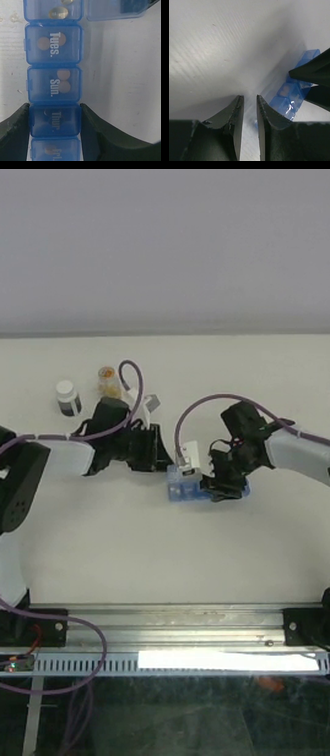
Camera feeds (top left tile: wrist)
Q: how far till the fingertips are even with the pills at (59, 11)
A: 0.028 metres
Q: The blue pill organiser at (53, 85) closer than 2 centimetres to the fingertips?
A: No
